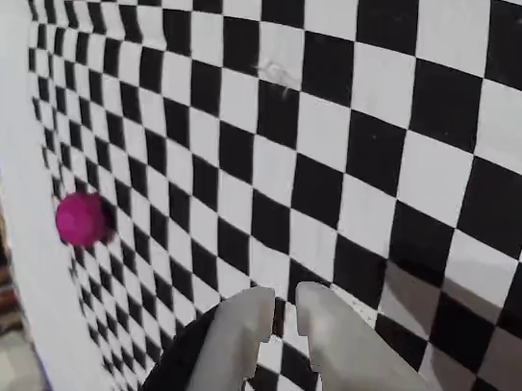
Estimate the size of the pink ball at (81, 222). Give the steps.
Actual size ≈ 3.1 cm
Edge pixels: (81, 193), (81, 245)
Size in pixels = 245 − 193 = 52 px
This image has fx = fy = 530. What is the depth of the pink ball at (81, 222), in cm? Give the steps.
Depth = focal length × actual size / size in pixels = 530 × 3.1 / 52 = 31.6 cm
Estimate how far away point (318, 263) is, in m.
0.175
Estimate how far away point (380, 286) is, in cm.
15.5
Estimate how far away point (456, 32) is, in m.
0.112
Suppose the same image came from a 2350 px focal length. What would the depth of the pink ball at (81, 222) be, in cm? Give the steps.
Depth = focal length × actual size / size in pixels = 2350 × 3.1 / 52 = 140.1 cm
